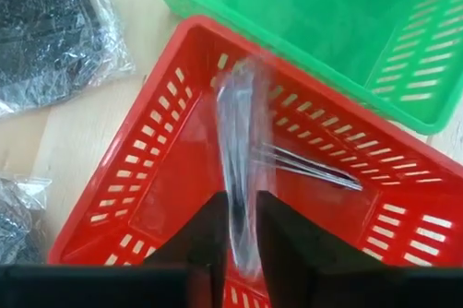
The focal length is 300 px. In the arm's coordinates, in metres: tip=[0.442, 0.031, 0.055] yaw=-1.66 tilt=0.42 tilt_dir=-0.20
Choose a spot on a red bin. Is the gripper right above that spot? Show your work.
Red bin: pixel (153, 159)
Where the gripper would land: (231, 193)
Offset right in the picture ~ -0.042 m
Offset up in the picture ~ 0.018 m
Picture right, in the arm's axes = (cos(yaw), sin(yaw)) = (cos(-1.66), sin(-1.66)) = (-0.089, -0.996)
Picture up, in the arm's axes = (-sin(yaw), cos(yaw)) = (0.996, -0.089)
Move = offset right * picture right + offset up * picture up = -0.042 * (-0.089, -0.996) + 0.018 * (0.996, -0.089) = (0.022, 0.040) m
Target = tip + move = (0.442, 0.031) + (0.022, 0.040) = (0.464, 0.071) m
Distance to move = sqrt(0.022**2 + 0.040**2) = 0.046 m
Lined up (within 0.02 m)? 0.046 >= 0.02, so no
